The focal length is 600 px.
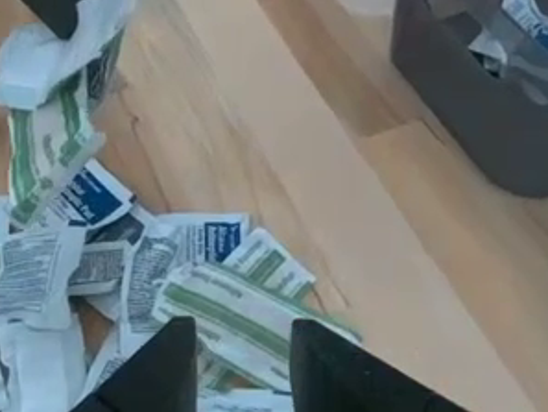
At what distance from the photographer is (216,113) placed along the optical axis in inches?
12.56

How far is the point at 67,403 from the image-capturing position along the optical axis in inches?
8.73

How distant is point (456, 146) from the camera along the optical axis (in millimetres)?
312

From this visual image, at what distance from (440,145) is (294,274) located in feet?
0.354

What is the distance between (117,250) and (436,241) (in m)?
0.143

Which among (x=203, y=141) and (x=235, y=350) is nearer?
(x=235, y=350)

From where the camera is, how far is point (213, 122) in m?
0.315

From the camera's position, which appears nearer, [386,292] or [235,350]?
[235,350]

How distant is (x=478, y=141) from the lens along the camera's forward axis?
29.6 cm

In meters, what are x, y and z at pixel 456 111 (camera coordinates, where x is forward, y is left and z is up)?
(0.304, -0.085, 0.044)

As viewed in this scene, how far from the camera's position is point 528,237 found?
0.935ft

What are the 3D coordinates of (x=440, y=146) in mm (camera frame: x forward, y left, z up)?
(312, -80, 29)

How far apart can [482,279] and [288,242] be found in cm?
8.4

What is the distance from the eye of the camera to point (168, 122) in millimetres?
314

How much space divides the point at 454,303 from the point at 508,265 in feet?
0.105

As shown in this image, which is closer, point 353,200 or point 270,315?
point 270,315

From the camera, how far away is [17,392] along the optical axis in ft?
0.723
